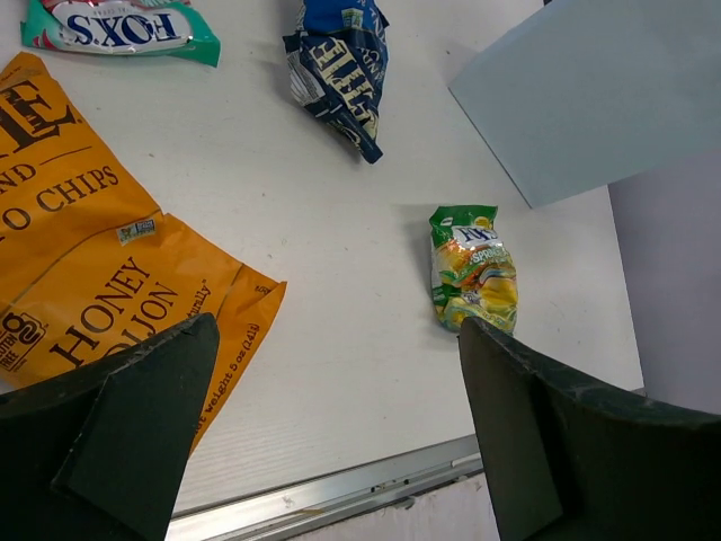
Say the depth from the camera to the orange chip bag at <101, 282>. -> 269mm
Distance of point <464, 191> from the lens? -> 552mm
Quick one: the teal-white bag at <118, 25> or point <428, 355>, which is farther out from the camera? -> Point <428, 355>
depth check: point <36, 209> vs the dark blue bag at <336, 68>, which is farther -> The dark blue bag at <336, 68>
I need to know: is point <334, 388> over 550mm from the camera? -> No
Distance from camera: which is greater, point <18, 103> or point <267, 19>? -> Point <267, 19>
